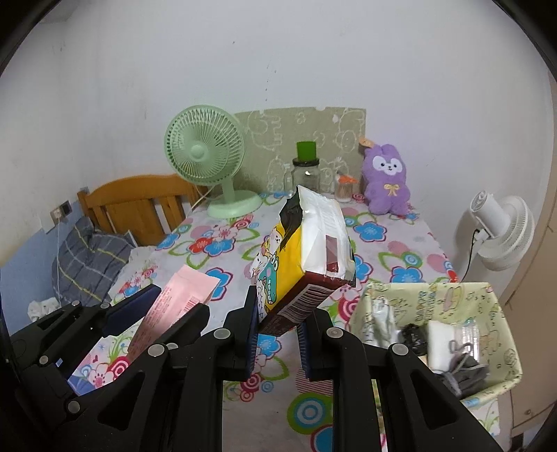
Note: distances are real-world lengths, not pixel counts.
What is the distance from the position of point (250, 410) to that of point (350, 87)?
0.759 m

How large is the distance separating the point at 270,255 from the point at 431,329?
0.780 ft

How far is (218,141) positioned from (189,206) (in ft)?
1.482

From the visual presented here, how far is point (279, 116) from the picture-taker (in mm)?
587

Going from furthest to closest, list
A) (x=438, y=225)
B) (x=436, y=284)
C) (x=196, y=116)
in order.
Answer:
1. (x=438, y=225)
2. (x=196, y=116)
3. (x=436, y=284)

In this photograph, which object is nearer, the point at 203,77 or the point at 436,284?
the point at 436,284

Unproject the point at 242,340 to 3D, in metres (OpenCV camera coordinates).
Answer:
(-0.014, 0.040, 0.077)

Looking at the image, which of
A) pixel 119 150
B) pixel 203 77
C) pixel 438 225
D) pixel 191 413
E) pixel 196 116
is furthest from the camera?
pixel 119 150

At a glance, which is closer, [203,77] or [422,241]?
[422,241]

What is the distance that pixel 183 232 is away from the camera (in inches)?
22.10

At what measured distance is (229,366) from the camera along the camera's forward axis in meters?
0.066

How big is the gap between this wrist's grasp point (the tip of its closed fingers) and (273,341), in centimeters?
18.6

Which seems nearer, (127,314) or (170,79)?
(127,314)

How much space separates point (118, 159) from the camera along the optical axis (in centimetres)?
74.7

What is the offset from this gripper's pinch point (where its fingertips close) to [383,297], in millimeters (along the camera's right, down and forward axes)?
(119, 30, 85)

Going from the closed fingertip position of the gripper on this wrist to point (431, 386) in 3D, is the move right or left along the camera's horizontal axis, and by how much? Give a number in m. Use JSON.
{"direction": "right", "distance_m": 0.050}

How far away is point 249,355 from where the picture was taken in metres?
0.073

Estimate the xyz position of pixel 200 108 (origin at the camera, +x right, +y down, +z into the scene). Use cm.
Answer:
(-17.6, -30.0, 40.7)

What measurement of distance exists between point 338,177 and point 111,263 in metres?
0.982

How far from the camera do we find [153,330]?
4.86 inches

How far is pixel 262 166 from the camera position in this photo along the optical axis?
2.270 feet

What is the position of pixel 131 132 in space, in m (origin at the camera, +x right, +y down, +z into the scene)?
(-0.611, -0.448, 0.669)

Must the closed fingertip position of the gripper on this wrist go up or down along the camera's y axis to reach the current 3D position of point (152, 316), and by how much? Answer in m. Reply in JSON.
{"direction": "down", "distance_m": 0.020}

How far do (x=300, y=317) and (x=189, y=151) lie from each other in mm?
490

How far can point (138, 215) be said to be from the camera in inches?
34.38

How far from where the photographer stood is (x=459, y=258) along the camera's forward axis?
0.712 meters

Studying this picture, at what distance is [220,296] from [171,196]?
596 mm
